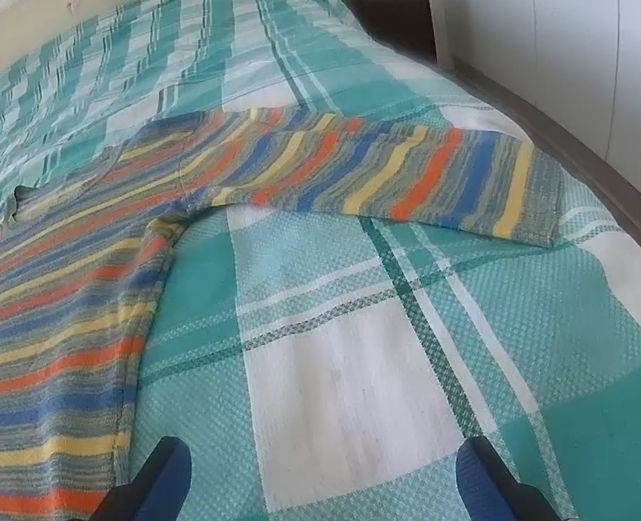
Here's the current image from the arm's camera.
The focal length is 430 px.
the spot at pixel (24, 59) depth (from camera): 1.307 meters
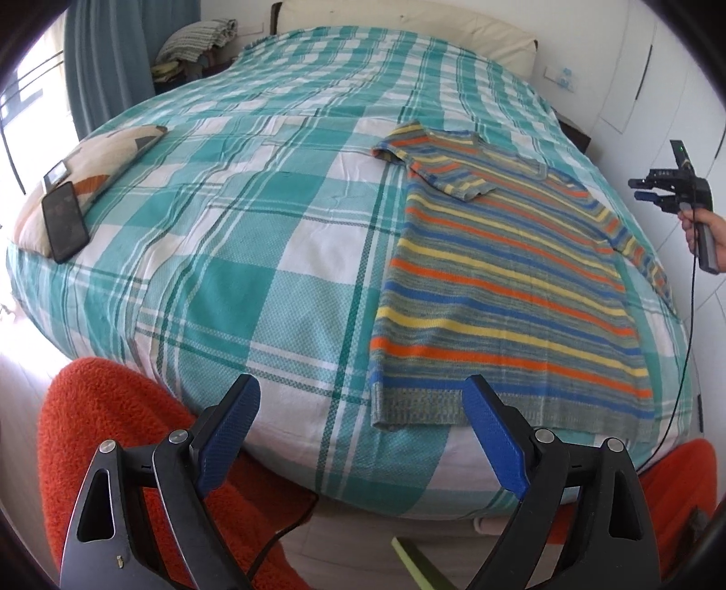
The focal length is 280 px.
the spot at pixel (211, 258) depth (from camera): 0.254 meters
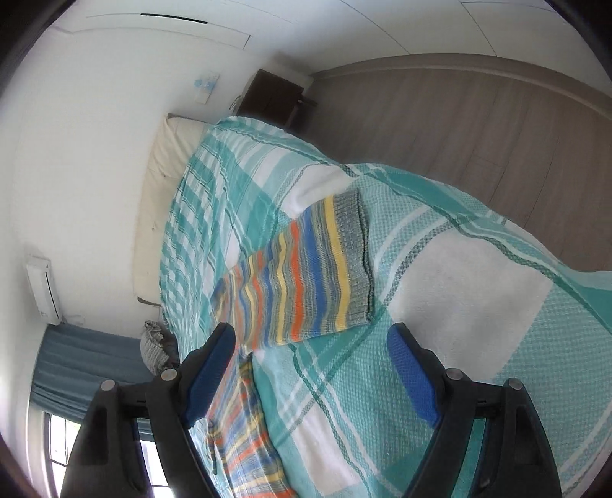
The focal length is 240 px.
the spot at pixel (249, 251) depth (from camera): 0.325 meters
